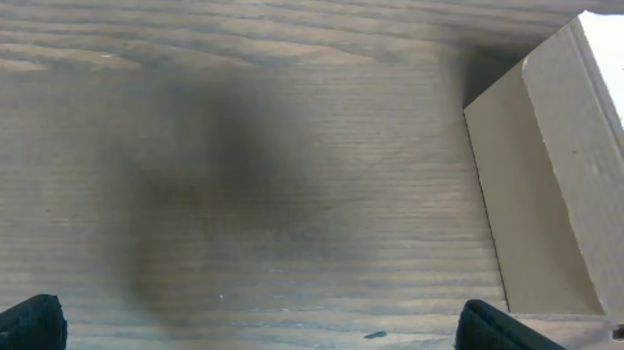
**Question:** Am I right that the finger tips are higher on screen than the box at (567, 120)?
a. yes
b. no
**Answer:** b

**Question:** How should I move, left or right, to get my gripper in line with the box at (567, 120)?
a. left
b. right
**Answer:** b

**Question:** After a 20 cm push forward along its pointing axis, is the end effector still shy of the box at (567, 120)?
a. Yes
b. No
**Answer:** b

